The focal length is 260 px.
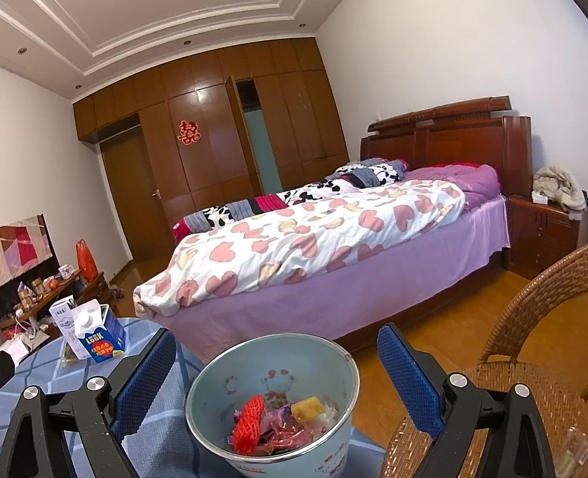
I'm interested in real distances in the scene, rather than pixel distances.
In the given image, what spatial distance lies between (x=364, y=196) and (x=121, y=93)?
3.46 meters

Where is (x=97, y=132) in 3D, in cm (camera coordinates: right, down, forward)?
(-275.1, -159.5, 275.8)

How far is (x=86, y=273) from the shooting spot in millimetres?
1686

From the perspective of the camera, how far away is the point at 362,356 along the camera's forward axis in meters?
1.04

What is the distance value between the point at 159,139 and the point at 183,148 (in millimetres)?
360

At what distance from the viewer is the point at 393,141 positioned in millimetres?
2354

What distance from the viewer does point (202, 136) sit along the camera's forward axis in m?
3.10

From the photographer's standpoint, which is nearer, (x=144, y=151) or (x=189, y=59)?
(x=189, y=59)

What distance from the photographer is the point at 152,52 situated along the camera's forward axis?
245.5 centimetres

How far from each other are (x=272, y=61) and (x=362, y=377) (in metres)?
3.82

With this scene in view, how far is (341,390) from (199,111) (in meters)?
3.54

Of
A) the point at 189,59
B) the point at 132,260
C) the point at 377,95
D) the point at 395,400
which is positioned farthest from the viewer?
the point at 132,260

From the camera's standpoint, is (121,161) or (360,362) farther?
(121,161)

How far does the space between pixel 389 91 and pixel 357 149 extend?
113.9 cm

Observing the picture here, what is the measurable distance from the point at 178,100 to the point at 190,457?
3.69 metres

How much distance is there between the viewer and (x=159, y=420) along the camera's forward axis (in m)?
0.23

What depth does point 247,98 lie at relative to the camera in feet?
10.98

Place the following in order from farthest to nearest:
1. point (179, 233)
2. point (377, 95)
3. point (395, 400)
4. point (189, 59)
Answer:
1. point (189, 59)
2. point (377, 95)
3. point (179, 233)
4. point (395, 400)

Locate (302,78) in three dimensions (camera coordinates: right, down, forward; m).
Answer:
(0.166, -2.320, 3.308)

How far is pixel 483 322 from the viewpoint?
3.222 ft

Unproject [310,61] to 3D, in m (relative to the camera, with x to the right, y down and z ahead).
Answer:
(0.300, -2.644, 3.267)

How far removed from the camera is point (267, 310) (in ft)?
2.92

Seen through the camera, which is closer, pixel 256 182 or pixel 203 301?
pixel 203 301
